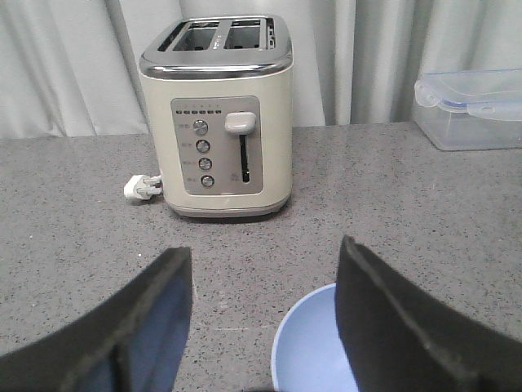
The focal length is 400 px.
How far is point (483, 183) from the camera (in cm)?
50.3
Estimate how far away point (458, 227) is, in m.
0.435
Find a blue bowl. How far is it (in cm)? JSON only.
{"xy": [308, 357], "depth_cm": 29.0}
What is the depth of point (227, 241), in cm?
43.2
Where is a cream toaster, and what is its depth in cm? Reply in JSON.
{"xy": [216, 73], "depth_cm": 35.7}
